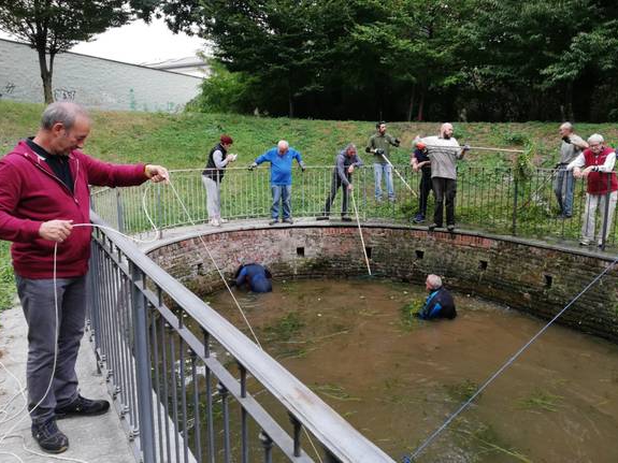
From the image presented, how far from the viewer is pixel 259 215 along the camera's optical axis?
1207cm

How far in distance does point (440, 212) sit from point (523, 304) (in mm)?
2366

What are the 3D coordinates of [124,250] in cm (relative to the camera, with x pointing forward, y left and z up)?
(240, 88, -9)

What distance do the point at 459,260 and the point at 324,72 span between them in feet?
46.8

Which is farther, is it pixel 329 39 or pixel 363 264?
pixel 329 39

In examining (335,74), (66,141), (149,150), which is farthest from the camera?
(335,74)

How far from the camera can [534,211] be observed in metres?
10.1

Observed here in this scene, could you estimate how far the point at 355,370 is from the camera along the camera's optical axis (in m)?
6.81

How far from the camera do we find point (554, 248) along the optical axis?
28.0 feet

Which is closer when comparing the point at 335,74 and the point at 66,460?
the point at 66,460

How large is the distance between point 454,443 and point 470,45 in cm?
1665

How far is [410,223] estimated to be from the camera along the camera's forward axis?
11085mm

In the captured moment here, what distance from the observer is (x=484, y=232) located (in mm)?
9894

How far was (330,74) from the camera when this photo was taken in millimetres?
22066

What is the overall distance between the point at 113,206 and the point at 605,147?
334 inches

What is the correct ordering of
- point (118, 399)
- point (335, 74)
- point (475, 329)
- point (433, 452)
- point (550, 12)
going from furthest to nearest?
point (335, 74)
point (550, 12)
point (475, 329)
point (433, 452)
point (118, 399)

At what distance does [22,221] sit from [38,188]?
231mm

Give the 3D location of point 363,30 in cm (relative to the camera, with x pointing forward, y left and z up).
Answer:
(1954, -211, 774)

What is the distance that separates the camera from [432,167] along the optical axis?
9899 mm

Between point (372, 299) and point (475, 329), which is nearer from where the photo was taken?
point (475, 329)

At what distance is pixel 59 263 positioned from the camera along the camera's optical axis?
104 inches

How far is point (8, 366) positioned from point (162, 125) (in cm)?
1753

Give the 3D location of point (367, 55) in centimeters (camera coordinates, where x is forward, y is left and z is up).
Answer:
(2098, -240, 729)
